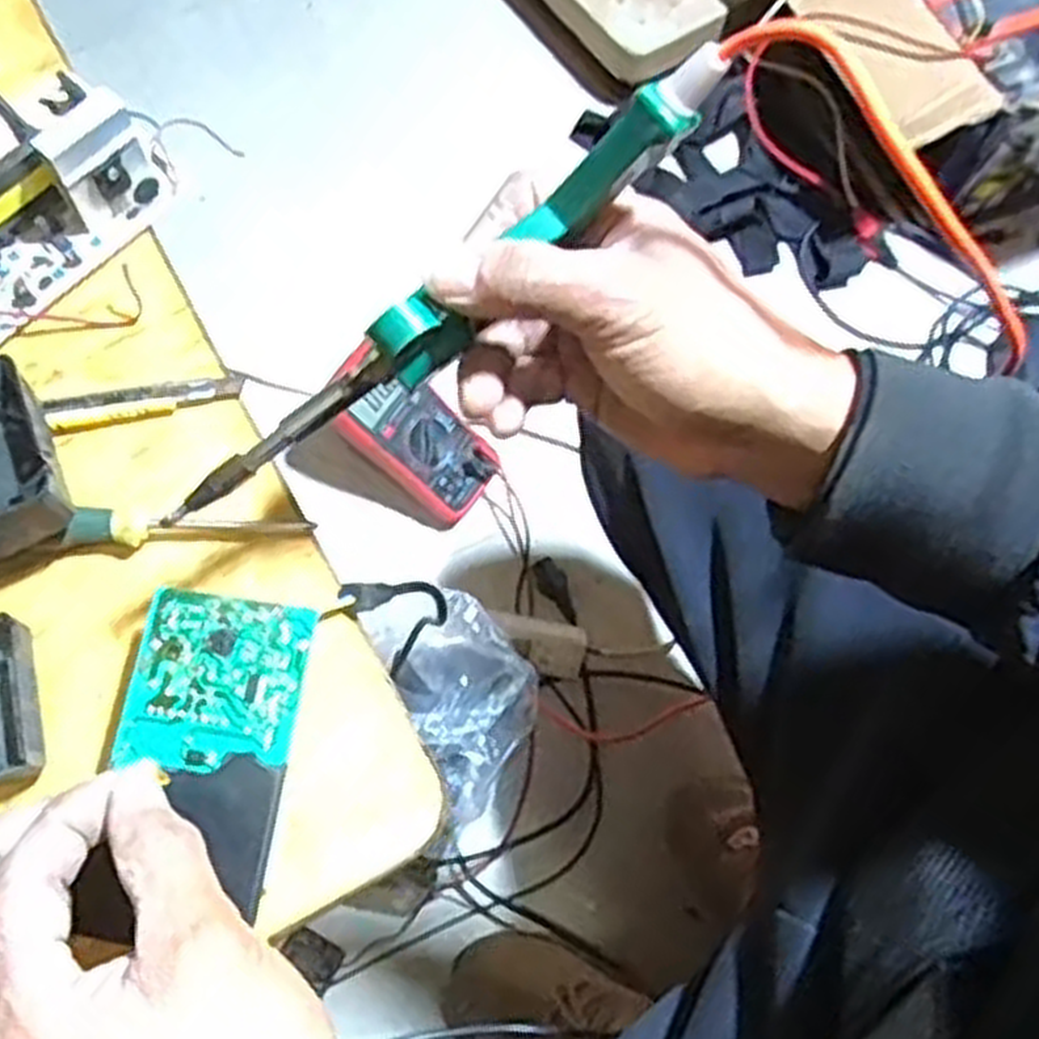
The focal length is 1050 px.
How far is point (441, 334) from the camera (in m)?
0.344
